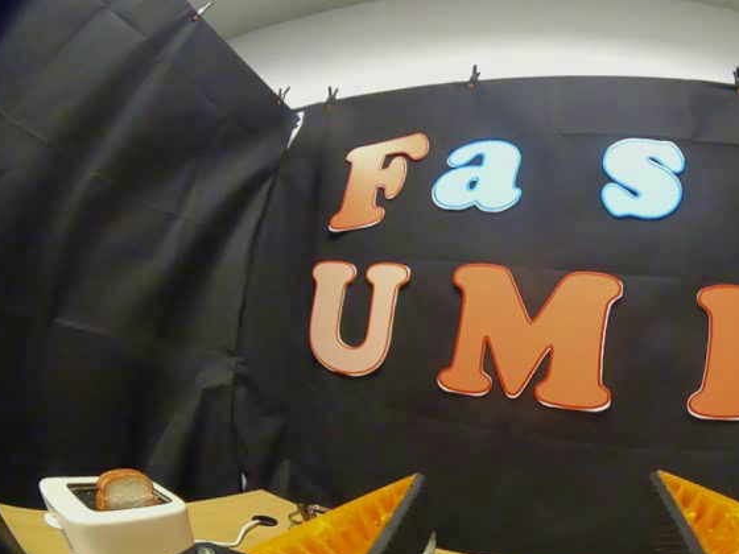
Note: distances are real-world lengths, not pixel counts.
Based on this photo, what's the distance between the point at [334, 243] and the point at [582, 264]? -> 70.0 cm
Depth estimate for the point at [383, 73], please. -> 183.4 cm
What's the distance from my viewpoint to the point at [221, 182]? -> 139.1 cm
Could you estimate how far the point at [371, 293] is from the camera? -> 111.0 cm
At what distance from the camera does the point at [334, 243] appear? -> 125.9 cm
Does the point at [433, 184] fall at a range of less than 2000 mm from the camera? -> Yes
